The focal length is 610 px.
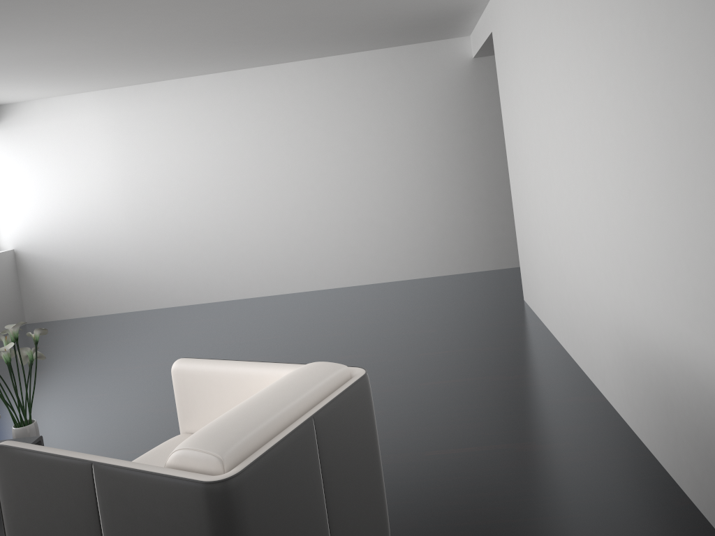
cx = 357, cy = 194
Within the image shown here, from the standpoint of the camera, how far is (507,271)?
641 cm

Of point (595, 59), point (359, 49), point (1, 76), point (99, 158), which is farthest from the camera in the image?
point (99, 158)

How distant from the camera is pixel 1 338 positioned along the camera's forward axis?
9.90ft

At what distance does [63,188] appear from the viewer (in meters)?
6.91

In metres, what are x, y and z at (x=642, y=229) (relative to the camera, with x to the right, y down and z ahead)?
(1.07, 0.13, 2.31)

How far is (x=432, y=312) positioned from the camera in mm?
5195

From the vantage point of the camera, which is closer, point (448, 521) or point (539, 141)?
point (448, 521)

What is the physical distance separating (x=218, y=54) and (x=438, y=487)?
14.4ft

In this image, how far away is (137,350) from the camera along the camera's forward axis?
5.24 metres

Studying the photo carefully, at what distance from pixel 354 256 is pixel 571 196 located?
3703 mm

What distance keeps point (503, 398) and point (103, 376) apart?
300 centimetres

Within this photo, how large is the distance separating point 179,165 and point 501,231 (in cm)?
359

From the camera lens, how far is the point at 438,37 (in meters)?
6.31

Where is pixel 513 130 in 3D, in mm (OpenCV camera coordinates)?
(1188, -488, 4682)

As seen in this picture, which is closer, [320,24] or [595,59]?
[595,59]

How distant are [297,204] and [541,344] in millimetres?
3387

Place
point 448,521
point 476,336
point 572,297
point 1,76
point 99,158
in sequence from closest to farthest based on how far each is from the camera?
point 448,521 → point 572,297 → point 476,336 → point 1,76 → point 99,158

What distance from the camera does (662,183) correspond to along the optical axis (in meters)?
2.07

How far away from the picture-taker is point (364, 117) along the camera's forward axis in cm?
660

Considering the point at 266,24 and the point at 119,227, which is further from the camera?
the point at 119,227

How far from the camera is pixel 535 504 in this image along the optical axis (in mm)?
2272

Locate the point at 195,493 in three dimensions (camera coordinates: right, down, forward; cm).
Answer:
(-38, 69, 142)

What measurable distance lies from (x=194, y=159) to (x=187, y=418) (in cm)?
468
